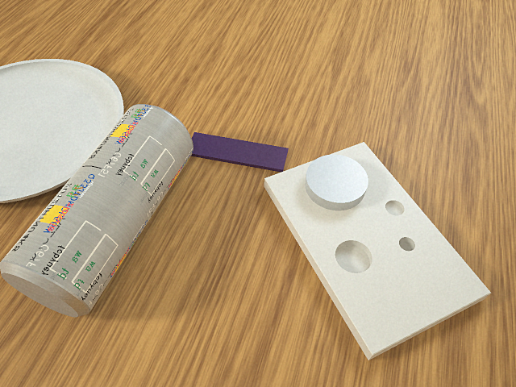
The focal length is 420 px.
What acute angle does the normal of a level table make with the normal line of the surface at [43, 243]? 1°
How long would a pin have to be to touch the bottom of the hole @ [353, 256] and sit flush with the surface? 0.6 cm
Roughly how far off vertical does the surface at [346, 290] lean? 90°
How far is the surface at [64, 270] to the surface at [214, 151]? 14.4 cm
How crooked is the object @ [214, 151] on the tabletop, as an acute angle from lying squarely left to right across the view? 13°
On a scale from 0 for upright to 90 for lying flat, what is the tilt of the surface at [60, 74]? 69°
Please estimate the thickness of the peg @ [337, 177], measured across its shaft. 4.2 cm
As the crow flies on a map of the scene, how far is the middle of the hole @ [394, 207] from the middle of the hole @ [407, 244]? 2.8 cm
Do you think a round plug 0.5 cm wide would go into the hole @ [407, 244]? Yes
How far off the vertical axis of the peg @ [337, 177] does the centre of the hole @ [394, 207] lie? 4.2 cm
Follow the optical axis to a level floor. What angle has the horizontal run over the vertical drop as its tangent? 36°
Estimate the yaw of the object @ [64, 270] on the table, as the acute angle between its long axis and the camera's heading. 21°
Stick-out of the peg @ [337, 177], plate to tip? 0.9 cm
